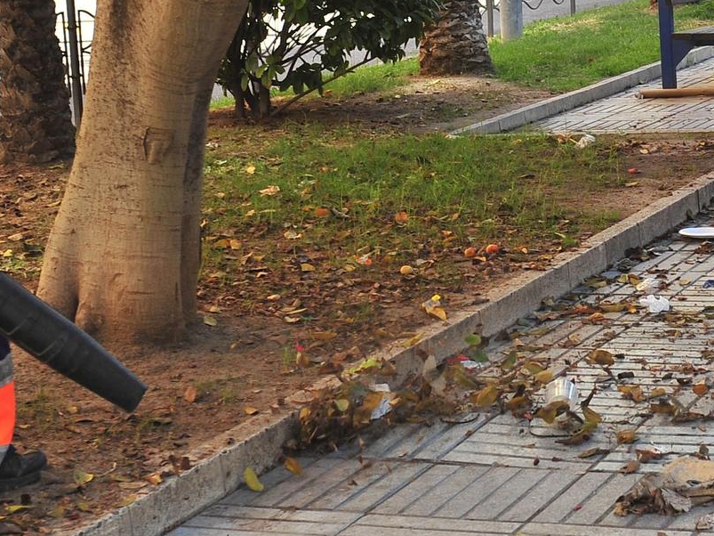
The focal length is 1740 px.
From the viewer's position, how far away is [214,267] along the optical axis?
8.14 metres

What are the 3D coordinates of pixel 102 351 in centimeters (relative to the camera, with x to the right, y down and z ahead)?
(-77, 25, 546)

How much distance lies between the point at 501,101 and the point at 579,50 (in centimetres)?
362

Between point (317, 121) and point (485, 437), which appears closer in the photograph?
point (485, 437)

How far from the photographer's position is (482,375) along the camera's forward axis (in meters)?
6.72

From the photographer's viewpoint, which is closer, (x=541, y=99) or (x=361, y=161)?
(x=361, y=161)

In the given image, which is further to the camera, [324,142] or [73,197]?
[324,142]

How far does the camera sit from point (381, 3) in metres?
12.8

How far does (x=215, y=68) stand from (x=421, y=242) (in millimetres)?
2142

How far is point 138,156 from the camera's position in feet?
21.6

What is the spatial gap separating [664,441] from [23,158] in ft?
20.9

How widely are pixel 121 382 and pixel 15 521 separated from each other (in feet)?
1.98

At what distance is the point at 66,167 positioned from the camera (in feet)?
36.4

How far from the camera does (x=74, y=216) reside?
6789 millimetres

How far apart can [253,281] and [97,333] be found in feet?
4.16

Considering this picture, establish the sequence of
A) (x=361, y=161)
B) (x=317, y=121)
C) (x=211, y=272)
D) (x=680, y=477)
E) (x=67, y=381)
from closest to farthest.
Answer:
(x=680, y=477)
(x=67, y=381)
(x=211, y=272)
(x=361, y=161)
(x=317, y=121)

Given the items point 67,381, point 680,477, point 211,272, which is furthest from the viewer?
point 211,272

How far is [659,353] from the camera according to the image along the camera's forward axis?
6.85 meters

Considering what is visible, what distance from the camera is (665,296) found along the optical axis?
25.5ft

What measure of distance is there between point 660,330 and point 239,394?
197 cm

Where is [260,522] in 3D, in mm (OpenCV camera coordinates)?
(-288, 766, 5343)

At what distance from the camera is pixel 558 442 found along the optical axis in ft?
19.2

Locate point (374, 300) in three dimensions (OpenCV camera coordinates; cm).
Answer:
(8, 14, 749)
